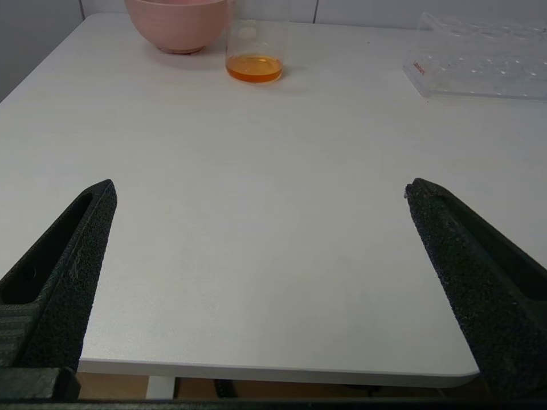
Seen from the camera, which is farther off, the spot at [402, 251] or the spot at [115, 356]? spot at [402, 251]
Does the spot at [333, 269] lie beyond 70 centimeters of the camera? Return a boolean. False
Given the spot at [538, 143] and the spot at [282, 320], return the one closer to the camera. spot at [282, 320]
